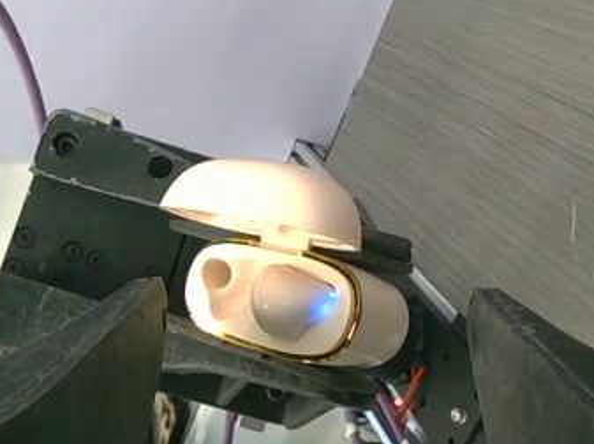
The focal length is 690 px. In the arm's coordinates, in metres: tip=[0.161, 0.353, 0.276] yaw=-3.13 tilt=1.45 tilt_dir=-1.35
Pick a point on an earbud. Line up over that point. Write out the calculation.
Earbud: pixel (291, 300)
Where the gripper would land: (314, 302)
Error right in the image ≈ 0.006 m (measured parallel to the ground, though from here the point appears left of the landing spot)
Error up in the image ≈ -0.002 m
Image right, in the arm's axes = (cos(yaw), sin(yaw)) = (cos(-3.13), sin(-3.13)) = (-1.000, -0.012)
Image up, in the arm's axes = (-sin(yaw), cos(yaw)) = (0.012, -1.000)
Move = error right · image right + error up · image up = 0.006 · (-1.000, -0.012) + (-0.002) · (0.012, -1.000) = (-0.006, 0.002) m
Goal = tip + move = (0.161, 0.353) + (-0.006, 0.002) = (0.155, 0.355) m
Length of the move = √((-0.006)² + 0.002²) = 0.006 m
Lined up before the move (within 0.02 m)? 0.006 < 0.02, so yes
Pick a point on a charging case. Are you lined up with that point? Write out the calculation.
Charging case: pixel (295, 212)
Where the gripper would land: (314, 302)
Error right in the image ≈ 0.018 m (measured parallel to the ground, though from here the point appears left of the landing spot)
Error up in the image ≈ 0.011 m
Image right, in the arm's axes = (cos(yaw), sin(yaw)) = (cos(-3.13), sin(-3.13)) = (-1.000, -0.012)
Image up, in the arm's axes = (-sin(yaw), cos(yaw)) = (0.012, -1.000)
Move = error right · image right + error up · image up = 0.018 · (-1.000, -0.012) + 0.011 · (0.012, -1.000) = (-0.018, -0.011) m
Goal = tip + move = (0.161, 0.353) + (-0.018, -0.011) = (0.143, 0.342) m
Length of the move = √((-0.018)² + (-0.011)²) = 0.021 m
Lined up (within 0.02 m)? 0.021 ≥ 0.02, so no
